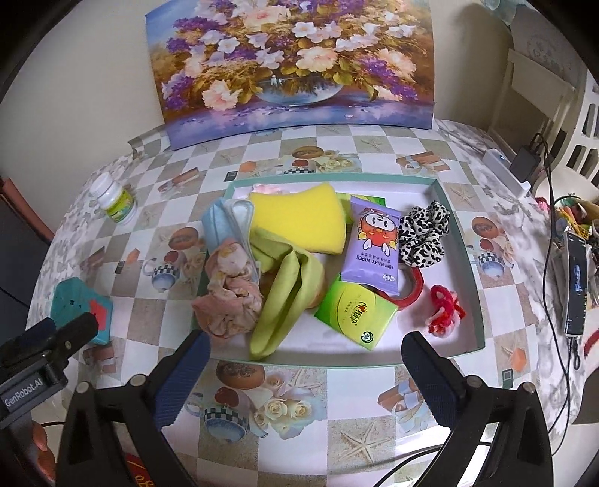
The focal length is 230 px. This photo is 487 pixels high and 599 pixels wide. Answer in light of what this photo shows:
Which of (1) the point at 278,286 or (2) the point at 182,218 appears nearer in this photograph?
(1) the point at 278,286

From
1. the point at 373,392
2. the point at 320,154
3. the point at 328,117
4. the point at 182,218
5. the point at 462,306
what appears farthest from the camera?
the point at 328,117

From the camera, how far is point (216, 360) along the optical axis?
0.713 ft

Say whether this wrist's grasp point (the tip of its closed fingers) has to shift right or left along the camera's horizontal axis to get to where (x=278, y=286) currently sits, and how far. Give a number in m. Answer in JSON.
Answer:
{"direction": "left", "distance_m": 0.022}

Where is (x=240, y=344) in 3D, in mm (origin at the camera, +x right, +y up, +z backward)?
(-65, -84, -222)

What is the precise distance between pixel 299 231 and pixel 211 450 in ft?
0.808

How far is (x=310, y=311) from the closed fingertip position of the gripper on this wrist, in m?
0.103

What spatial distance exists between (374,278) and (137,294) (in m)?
0.311

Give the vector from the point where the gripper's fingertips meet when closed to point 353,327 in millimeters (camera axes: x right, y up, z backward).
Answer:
(43, -20, -67)

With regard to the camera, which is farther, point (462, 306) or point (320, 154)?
point (320, 154)

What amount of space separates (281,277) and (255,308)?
0.043 metres

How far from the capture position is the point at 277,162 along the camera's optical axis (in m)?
0.355

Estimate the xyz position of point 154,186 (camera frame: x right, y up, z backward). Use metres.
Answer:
(-0.306, 0.159, -0.381)

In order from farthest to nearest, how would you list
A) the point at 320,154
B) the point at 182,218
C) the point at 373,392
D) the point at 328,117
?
1. the point at 328,117
2. the point at 320,154
3. the point at 182,218
4. the point at 373,392

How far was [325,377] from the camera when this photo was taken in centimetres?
20.1

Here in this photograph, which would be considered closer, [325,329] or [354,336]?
[354,336]

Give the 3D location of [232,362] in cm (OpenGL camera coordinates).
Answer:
(-7.4, -10.3, -21.5)

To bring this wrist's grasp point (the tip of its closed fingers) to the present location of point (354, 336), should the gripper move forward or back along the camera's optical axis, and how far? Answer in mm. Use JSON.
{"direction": "forward", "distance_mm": 66}

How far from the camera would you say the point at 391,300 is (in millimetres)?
211

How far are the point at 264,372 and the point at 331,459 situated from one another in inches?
4.48

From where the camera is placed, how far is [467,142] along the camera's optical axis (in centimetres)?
36.1

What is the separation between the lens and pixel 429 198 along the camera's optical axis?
11.37 inches

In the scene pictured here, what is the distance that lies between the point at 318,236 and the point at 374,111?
0.351 m

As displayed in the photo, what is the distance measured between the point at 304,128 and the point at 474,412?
48.3 centimetres

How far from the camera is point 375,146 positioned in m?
0.354

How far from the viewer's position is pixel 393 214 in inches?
9.40

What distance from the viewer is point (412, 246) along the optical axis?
224 millimetres
